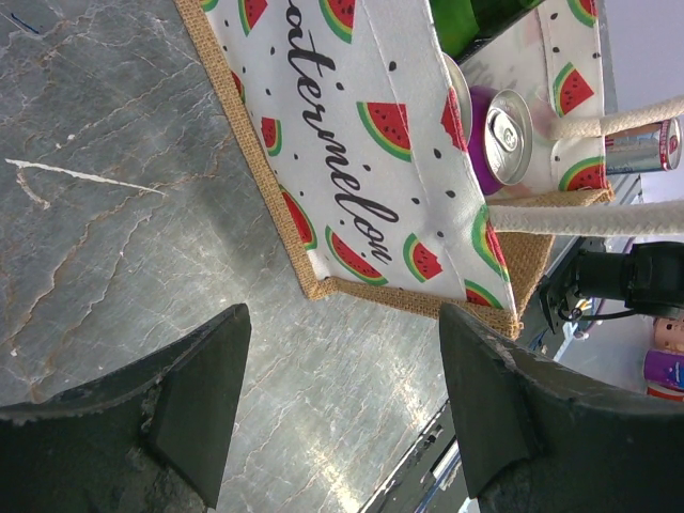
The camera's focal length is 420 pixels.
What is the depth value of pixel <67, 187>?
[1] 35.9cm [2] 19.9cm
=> [2] 19.9cm
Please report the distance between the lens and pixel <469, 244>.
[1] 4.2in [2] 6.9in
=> [2] 6.9in
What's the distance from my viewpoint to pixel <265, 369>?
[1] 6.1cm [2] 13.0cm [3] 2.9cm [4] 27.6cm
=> [4] 27.6cm
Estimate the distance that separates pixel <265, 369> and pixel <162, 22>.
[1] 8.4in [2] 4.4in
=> [1] 8.4in
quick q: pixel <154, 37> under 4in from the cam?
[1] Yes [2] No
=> [2] No
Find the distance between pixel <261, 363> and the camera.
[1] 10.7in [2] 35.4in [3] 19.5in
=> [1] 10.7in
